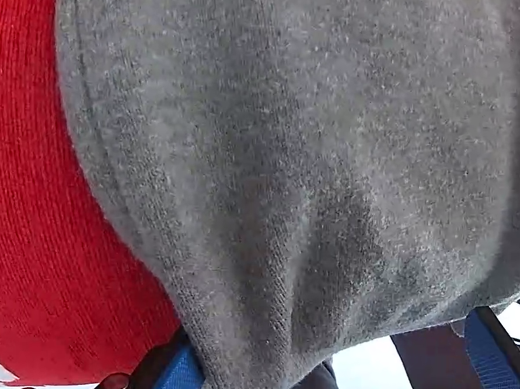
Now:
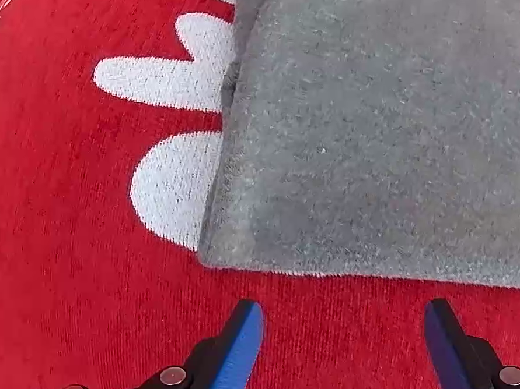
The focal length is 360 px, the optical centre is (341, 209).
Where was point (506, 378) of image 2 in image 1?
on the gripper
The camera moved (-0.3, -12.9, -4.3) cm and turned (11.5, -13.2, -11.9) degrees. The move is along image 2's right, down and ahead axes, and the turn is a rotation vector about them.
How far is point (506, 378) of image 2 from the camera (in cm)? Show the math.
Match in image 1: it moves with the camera, so can't triangulate
Depth by eye ~ 7.4 cm
